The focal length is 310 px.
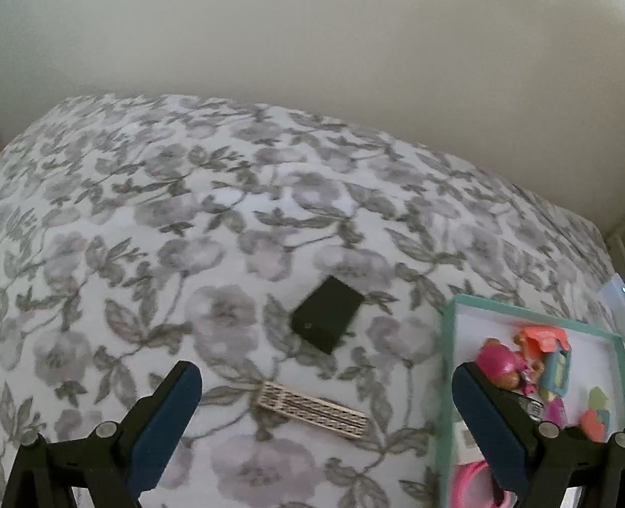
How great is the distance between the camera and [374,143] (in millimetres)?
445

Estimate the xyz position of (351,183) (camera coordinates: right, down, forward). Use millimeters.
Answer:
(44, -82, 352)

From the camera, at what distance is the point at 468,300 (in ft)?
0.843

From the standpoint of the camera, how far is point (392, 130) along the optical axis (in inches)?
19.11

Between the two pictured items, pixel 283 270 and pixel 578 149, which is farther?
pixel 578 149

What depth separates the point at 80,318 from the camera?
0.746 feet

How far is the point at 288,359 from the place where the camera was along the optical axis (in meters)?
0.236

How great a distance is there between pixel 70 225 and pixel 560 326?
0.580 meters

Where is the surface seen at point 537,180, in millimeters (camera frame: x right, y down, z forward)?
(418, -147, 460)

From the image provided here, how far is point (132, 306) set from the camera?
0.802 feet

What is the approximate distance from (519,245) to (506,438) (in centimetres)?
37.6

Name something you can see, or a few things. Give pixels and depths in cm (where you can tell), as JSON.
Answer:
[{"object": "patterned flat bar", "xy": [312, 410], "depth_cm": 20.5}, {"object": "tray", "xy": [447, 385]}, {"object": "floral bedspread", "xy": [123, 258], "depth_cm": 27.2}, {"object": "black box", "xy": [326, 315], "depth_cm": 23.3}]

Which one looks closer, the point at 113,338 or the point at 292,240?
the point at 113,338

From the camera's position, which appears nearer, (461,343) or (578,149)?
(461,343)

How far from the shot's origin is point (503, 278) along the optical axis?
314 mm

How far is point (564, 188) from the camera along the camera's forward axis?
44.8 centimetres

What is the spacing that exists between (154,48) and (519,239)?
0.719 metres

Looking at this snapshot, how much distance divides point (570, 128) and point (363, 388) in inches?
21.57
